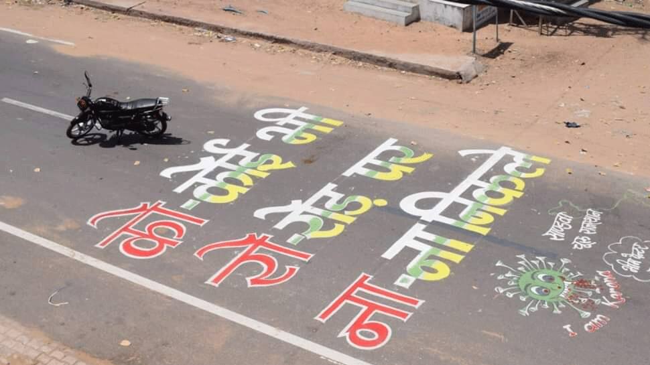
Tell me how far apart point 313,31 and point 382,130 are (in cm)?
520

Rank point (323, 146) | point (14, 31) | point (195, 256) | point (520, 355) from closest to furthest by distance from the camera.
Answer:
point (520, 355)
point (195, 256)
point (323, 146)
point (14, 31)

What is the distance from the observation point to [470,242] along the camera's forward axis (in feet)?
33.7

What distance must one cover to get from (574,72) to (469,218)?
6302mm

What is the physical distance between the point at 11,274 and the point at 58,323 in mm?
1240

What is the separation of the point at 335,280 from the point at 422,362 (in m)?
1.71

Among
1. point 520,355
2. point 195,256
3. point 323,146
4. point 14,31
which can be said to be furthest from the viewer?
point 14,31

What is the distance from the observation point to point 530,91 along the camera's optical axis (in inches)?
590

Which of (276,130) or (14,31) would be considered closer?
(276,130)

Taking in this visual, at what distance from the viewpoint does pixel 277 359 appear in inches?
327

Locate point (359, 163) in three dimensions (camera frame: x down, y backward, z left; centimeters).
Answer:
(-29, -1229, -52)

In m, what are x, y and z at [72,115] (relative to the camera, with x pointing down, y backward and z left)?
(-1.15, -14.09, 4.34)

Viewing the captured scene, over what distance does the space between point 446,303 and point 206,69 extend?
8.65 meters

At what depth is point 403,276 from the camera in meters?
9.59

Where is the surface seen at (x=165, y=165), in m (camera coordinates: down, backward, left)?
(-0.25, -12.26, 2.38)

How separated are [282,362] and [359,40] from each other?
1025cm

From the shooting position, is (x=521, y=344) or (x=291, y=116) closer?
(x=521, y=344)

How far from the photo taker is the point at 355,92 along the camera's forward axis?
49.2 ft

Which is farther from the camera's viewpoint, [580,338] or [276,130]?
[276,130]

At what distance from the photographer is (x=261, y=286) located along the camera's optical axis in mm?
9430

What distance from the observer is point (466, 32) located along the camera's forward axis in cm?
1789

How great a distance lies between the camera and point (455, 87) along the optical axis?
15.3 m

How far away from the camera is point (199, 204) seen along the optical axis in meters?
11.2
